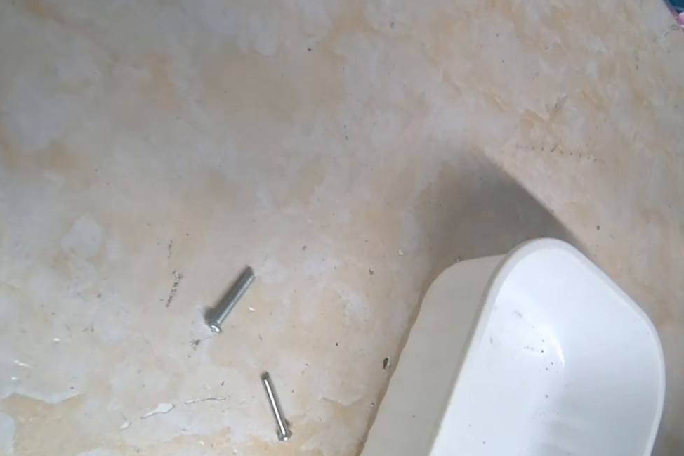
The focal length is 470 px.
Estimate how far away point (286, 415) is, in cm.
25.0
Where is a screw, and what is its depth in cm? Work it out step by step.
Position in the image: (221, 310)
Edge pixels: (209, 327), (249, 266)
Span in the image = √((249 - 209)² + (327 - 266)²) = 73 px
Actual span ≈ 3.4 cm
Depth = focal length × actual span / span in the image = 470 × 3.4 / 73 = 21.9 cm
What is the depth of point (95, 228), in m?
0.211
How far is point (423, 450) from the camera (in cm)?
21.2
